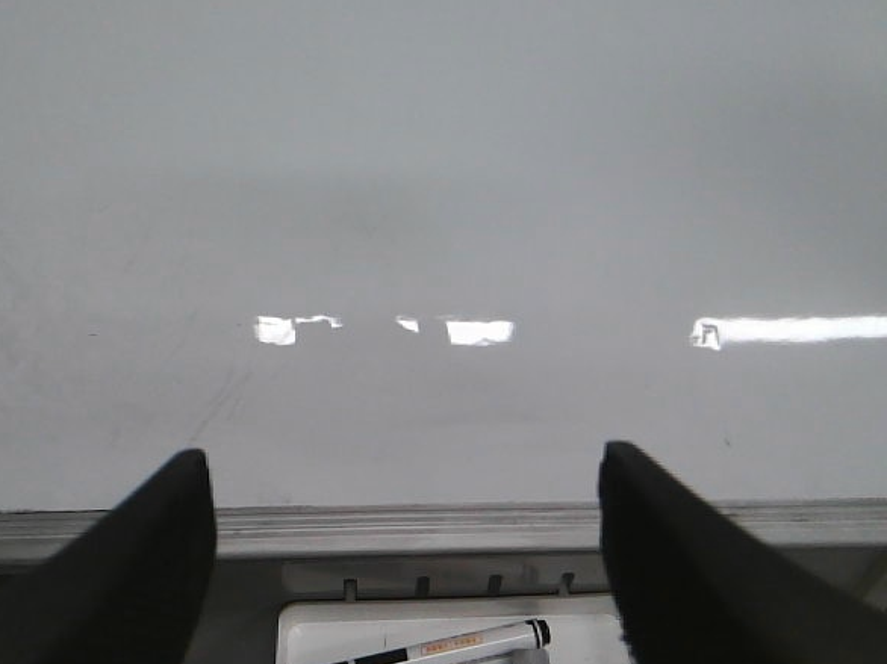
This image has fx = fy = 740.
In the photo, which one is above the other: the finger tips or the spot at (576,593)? The finger tips
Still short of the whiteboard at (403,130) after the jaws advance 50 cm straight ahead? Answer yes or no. No
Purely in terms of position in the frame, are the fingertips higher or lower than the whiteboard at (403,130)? Lower
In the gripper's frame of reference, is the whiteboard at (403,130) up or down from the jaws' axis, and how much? Up by 2.9 cm
